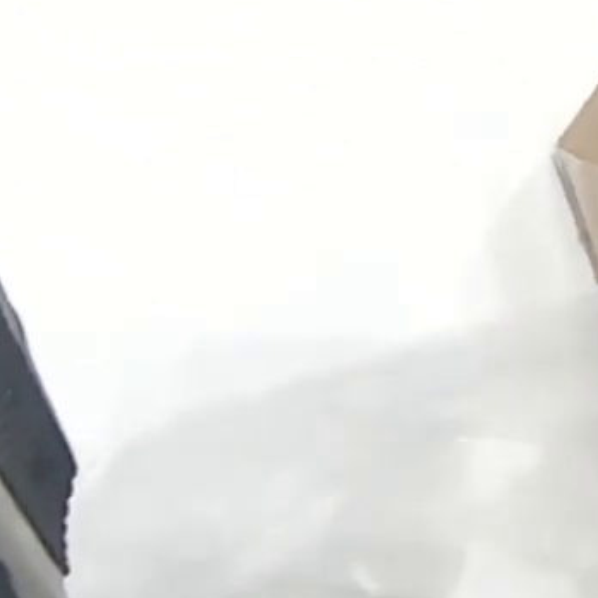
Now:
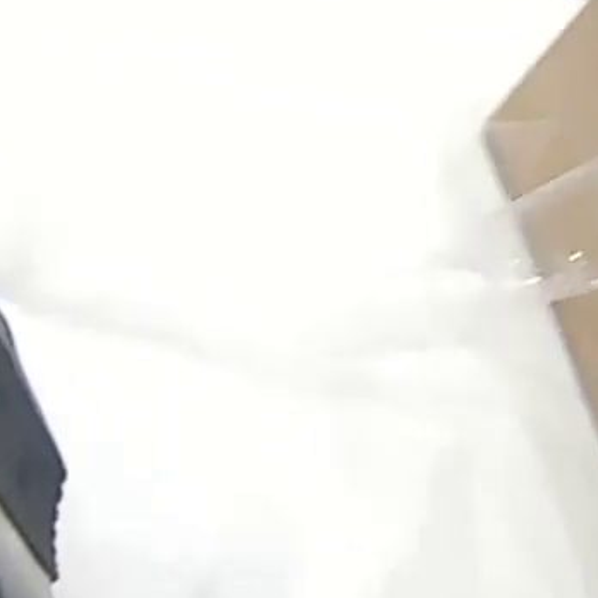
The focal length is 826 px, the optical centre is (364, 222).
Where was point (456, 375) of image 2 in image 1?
[489, 588]
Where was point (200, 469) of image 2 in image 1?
out of view
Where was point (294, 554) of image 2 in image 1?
out of view
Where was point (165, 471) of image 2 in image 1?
out of view
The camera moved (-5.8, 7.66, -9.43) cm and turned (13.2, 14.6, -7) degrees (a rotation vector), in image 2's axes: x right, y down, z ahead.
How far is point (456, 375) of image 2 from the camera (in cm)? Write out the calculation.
In image 1: (489, 588)
Lens distortion: small
Without the rotation = (489, 588) rotated by (-13.2, -14.6, 7) degrees = (214, 849)
Shift in y = 849 − 375 = 474 px
Pixels from centre = 849 − 222 = 627 px
Depth = (focal length × move down − pixels from centre × move ahead) / shift = (826 × 7.66 − 627 × (-9.43)) / 474 = (6327.16 − (-5912.61)) / 474 = 12239.77 / 474 = 25.8 cm
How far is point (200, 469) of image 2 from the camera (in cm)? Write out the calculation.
In image 1: out of view, so can't triangulate
Depth ≈ 19.6 cm
